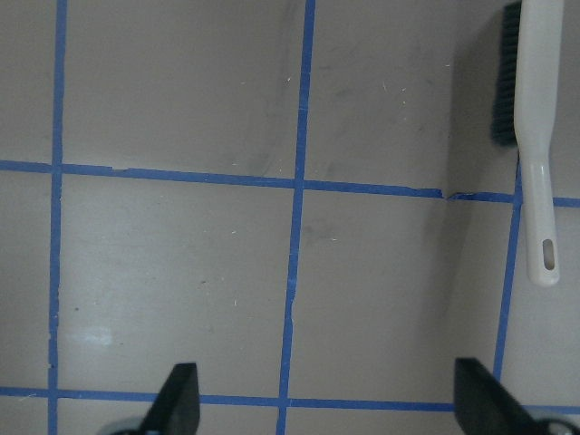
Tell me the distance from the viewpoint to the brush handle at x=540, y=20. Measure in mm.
386 mm
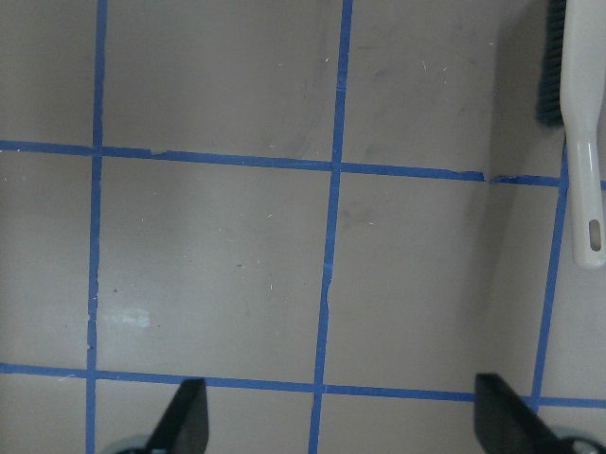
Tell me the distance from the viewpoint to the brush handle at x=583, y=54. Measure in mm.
388 mm
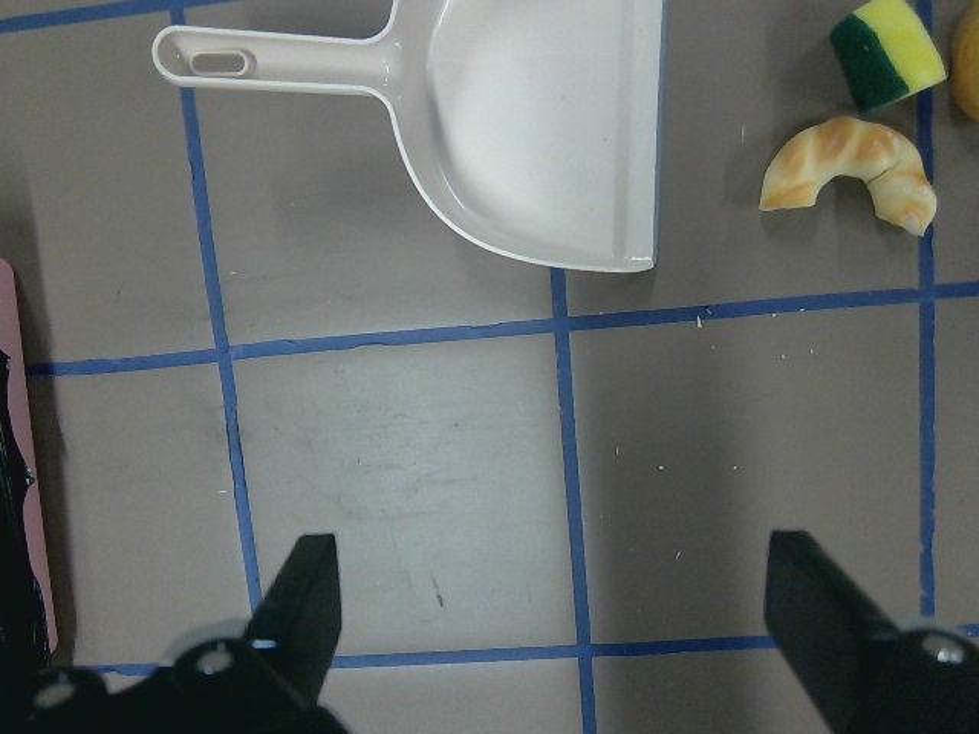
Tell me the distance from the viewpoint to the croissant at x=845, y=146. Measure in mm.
431 mm
